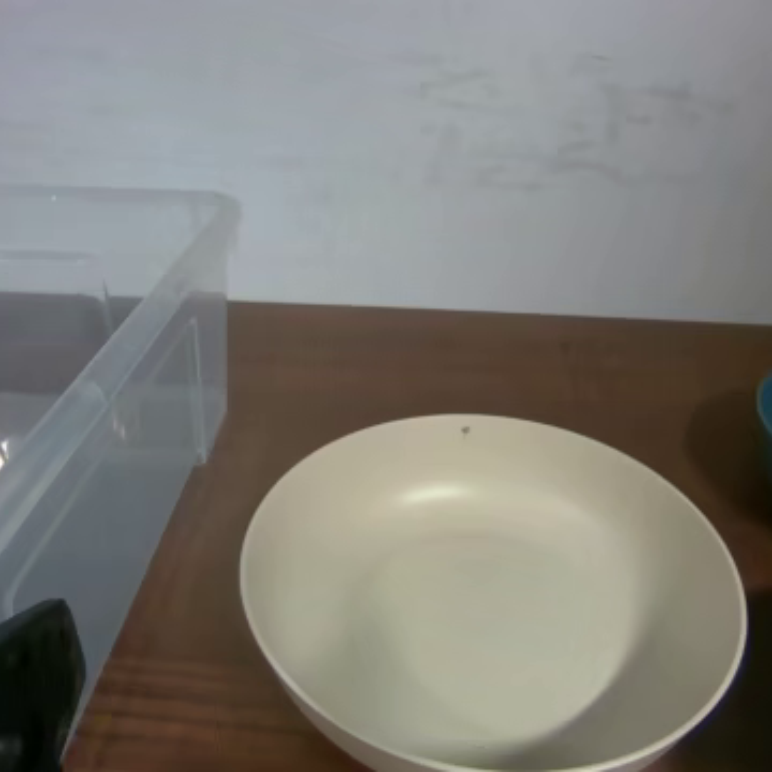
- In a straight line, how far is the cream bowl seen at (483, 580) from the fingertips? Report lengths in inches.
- 10.1 in away.
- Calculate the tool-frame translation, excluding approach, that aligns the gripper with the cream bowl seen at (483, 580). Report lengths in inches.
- You'd move 1.3 in to the right and 6.2 in down.
